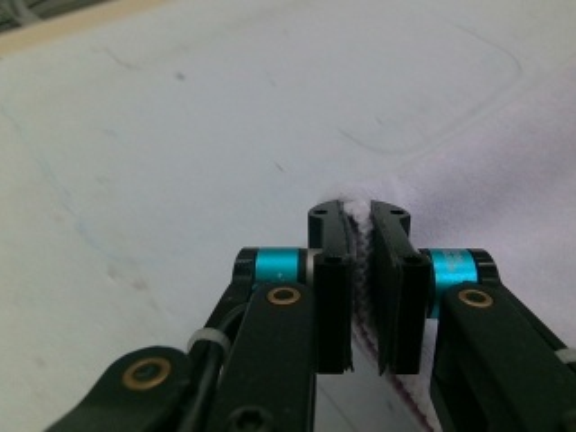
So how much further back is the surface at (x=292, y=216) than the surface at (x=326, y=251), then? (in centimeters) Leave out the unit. 9.3
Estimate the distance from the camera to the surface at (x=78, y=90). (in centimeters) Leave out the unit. 23.9
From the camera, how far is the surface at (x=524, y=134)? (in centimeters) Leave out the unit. 19.7
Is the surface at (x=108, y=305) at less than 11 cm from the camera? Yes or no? No.
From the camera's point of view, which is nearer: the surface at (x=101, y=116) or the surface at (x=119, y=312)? surface at (x=119, y=312)
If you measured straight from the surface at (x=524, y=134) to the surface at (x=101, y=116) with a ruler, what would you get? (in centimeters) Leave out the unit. 23.1
